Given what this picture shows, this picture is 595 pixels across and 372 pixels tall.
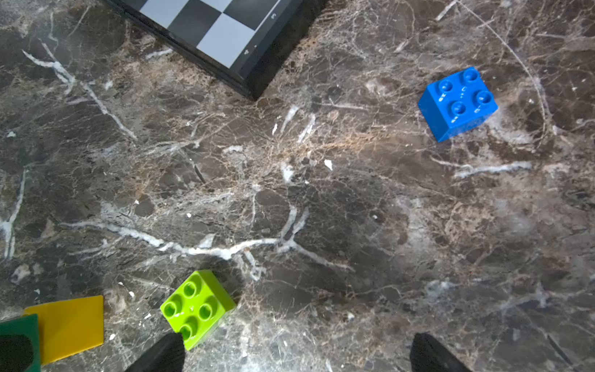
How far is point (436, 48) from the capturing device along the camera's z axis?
0.638ft

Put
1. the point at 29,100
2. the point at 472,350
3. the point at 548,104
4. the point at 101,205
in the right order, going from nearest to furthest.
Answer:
the point at 472,350, the point at 548,104, the point at 101,205, the point at 29,100

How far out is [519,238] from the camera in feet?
0.502

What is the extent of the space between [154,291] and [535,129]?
285mm

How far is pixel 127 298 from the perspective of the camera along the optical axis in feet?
0.569

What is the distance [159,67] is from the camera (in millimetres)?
224

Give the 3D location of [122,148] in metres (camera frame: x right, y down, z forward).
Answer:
(-0.147, -0.029, 0.207)

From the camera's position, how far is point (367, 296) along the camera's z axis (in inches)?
6.09

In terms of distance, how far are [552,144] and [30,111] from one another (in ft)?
1.392

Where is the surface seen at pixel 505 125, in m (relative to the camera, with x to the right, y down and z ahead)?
(0.143, -0.038, 0.173)

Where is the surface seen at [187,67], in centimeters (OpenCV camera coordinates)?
(-9.6, -9.6, 22.0)

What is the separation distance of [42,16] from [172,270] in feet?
0.949

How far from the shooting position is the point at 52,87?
0.234 meters

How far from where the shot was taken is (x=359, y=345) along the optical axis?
0.148m

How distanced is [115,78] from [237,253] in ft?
0.623

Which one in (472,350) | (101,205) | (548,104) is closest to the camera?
(472,350)

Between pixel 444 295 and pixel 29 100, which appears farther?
pixel 29 100

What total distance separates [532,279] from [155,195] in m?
0.262

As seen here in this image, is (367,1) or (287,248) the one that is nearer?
(287,248)

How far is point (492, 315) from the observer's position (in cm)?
14.4

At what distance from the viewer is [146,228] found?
186mm

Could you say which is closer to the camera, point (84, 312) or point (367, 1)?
point (84, 312)

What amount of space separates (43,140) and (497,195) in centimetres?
36.6
